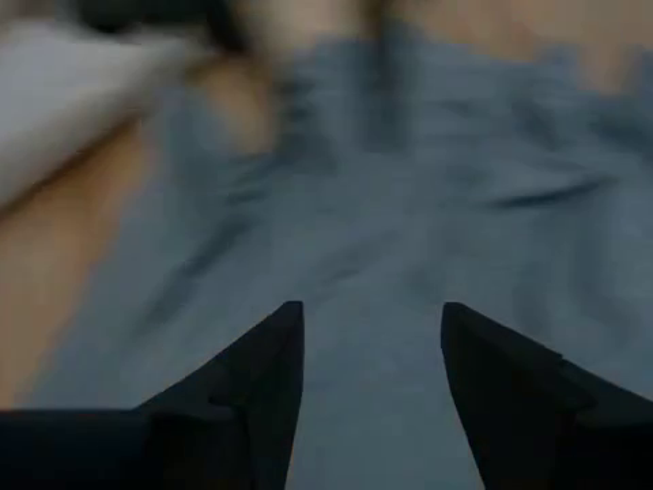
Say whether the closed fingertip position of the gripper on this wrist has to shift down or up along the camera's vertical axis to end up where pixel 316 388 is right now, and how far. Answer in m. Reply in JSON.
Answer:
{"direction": "down", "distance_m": 0.051}

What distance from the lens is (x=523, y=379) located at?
0.069m

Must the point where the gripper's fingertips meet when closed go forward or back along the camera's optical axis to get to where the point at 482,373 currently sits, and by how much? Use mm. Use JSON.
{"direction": "back", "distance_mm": 26}

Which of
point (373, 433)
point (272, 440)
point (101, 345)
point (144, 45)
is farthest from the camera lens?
point (144, 45)

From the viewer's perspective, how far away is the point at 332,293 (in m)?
0.234

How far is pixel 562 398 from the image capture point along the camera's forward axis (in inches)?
2.38

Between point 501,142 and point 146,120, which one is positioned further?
point 146,120

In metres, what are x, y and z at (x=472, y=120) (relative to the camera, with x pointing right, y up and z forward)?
(0.090, 0.076, 0.267)

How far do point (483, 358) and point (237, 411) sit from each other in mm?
48

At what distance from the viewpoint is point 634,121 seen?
249 millimetres

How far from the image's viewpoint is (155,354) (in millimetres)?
235

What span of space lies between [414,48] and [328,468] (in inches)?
10.38

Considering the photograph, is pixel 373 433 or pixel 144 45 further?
pixel 144 45

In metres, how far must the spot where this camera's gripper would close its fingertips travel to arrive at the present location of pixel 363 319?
0.119

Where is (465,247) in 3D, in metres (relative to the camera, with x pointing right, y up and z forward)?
(0.075, -0.001, 0.234)

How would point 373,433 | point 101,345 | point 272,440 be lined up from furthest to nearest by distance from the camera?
point 101,345
point 373,433
point 272,440

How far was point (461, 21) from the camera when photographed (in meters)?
0.302

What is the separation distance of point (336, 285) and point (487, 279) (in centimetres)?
7.9

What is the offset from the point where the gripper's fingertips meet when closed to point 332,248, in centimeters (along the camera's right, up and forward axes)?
(-1.0, 1.8, 13.6)

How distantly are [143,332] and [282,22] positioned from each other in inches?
9.53

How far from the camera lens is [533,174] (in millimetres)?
245

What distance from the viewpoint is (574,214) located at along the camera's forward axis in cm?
23.2

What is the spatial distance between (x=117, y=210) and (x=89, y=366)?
0.097 meters

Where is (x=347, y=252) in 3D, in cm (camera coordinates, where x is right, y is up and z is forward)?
(1.2, -0.4, 24.3)

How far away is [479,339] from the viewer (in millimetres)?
84

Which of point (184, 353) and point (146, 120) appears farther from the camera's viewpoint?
point (146, 120)

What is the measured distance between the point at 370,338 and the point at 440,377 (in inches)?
1.51
